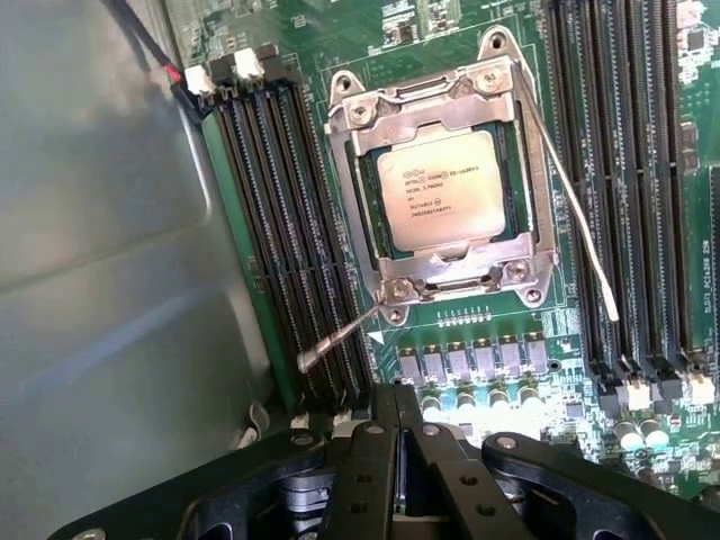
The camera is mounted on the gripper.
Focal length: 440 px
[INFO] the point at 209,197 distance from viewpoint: 18 centimetres
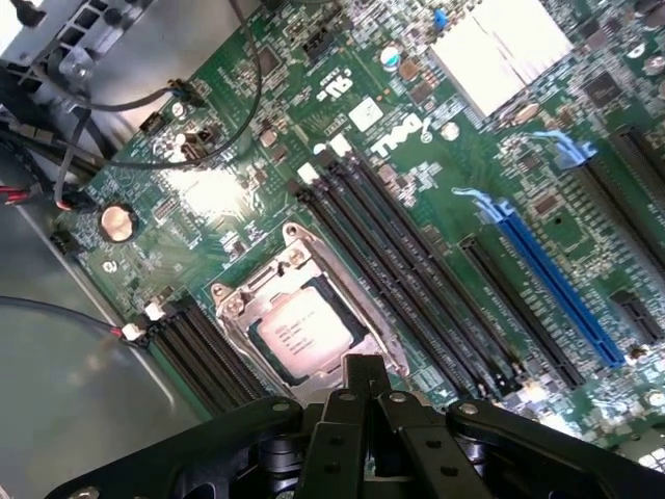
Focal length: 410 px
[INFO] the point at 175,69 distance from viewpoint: 23 centimetres
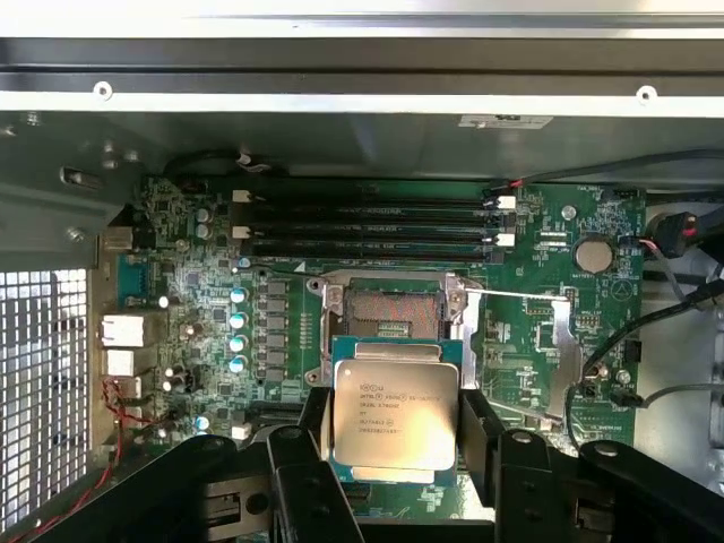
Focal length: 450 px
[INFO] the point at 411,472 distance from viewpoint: 14 centimetres
